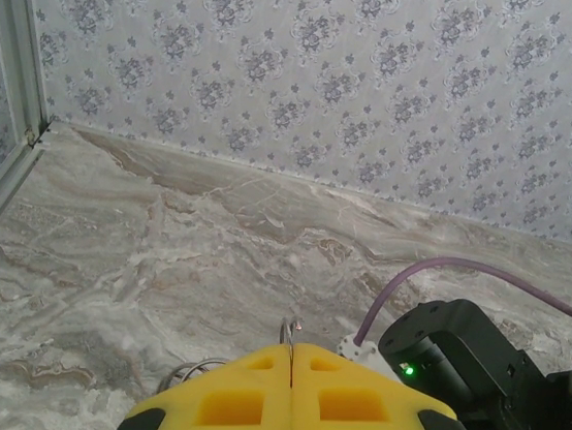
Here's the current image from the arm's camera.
Query: please estimate depth for the point at [550, 252]
I need it in millimeters.
Result: 766mm
Query: In terms of depth, which comes first from the camera: the point at [106, 33] or the point at [86, 424]?
Result: the point at [86, 424]
Query: Measure the straight-line distance from the point at [106, 33] to the point at [86, 424]. I need it in millimeters.
Result: 472mm
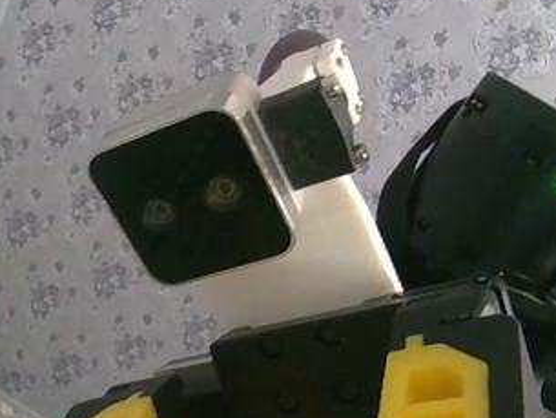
Query: please estimate depth for the point at [372, 340]
I need it in millimeters.
Result: 173mm
Query: In terms of depth, which comes first from the camera: the point at [398, 316] or the point at [416, 41]?
Result: the point at [398, 316]
Query: Measure the straight-line distance from the point at [416, 41] to the point at [398, 316]. I need it in millimeters.
Result: 541mm
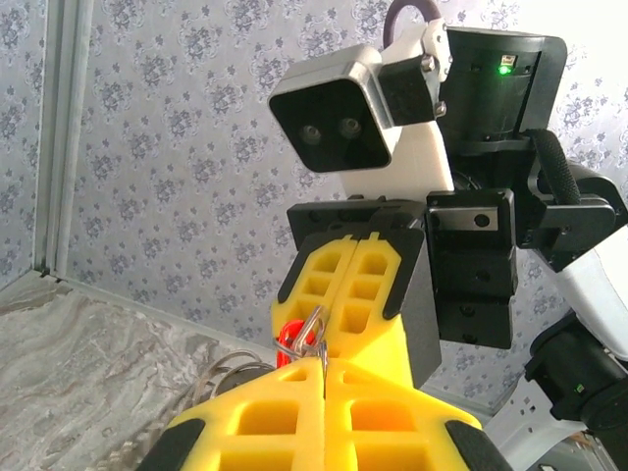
Query: please estimate depth for the point at [20, 367]
I need it in millimeters.
Result: 561mm
Query: In terms of depth, which comes first from the camera: the point at [610, 248] or the point at [603, 371]?
Result: the point at [610, 248]
Query: Measure the straight-line distance from the point at [20, 367] to the point at [478, 236]. I need it in millimeters.
Result: 674mm
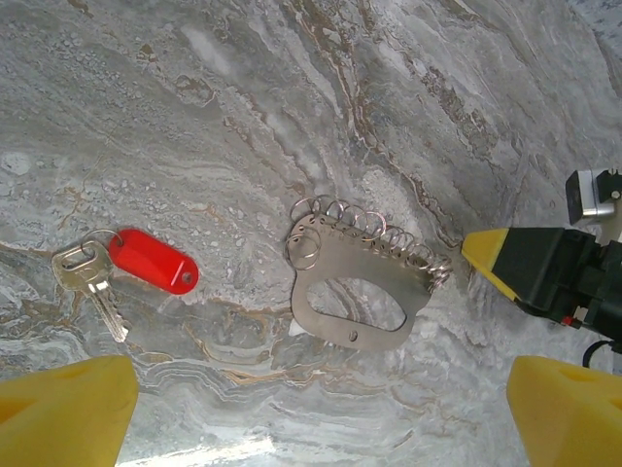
Query: please estimate depth for the point at [52, 133]
I need it in millimeters.
Result: 177mm
Query: In terms of depth, which comes first from the camera: the point at [134, 67] or the point at [352, 426]?
Result: the point at [134, 67]
Query: Measure the straight-line distance from the point at [352, 426] to the point at [52, 133]. I need it in millimeters.
Result: 266mm
